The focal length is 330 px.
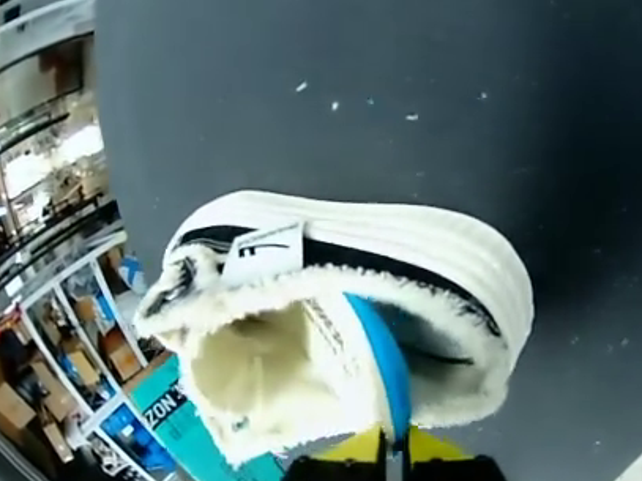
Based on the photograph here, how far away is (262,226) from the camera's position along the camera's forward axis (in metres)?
0.16

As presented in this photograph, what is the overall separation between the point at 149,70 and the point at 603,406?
41.8cm

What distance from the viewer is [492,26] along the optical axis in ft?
0.28

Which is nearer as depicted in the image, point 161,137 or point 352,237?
point 352,237

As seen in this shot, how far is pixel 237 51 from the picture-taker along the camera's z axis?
17.1 centimetres

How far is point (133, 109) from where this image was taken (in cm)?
31.2

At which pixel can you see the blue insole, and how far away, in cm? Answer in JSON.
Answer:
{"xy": [380, 355], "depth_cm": 9.5}

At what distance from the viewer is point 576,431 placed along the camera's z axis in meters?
0.11

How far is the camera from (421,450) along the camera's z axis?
0.245ft

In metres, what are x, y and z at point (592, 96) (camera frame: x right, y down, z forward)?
(0.081, -0.052, 0.072)

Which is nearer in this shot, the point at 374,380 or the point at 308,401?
the point at 374,380

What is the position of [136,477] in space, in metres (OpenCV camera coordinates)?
(-2.389, 2.540, 2.726)

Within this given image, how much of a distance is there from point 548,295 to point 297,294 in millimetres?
97

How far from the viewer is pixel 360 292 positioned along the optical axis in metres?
0.10

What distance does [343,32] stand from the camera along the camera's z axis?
12.5cm

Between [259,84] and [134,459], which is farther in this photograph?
[134,459]

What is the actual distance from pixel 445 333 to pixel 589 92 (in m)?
0.09

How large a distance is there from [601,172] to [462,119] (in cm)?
5.3
